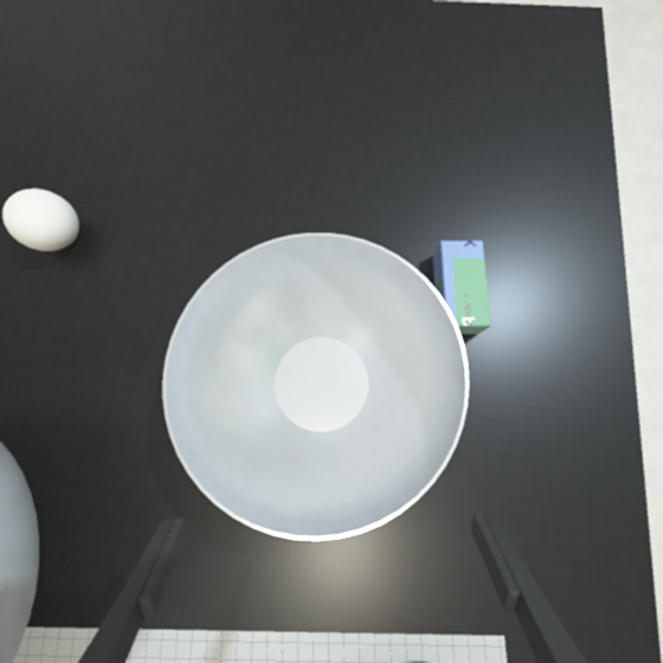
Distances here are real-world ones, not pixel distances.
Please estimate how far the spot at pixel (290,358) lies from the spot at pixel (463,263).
13 cm

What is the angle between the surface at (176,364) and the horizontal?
79°

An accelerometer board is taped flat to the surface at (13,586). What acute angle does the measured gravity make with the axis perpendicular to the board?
71°

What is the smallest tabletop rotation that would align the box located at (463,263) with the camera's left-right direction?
89°

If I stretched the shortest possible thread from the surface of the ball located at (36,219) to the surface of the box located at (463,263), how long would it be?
26 cm

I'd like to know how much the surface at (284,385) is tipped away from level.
0°

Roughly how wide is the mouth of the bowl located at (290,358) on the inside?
15 cm

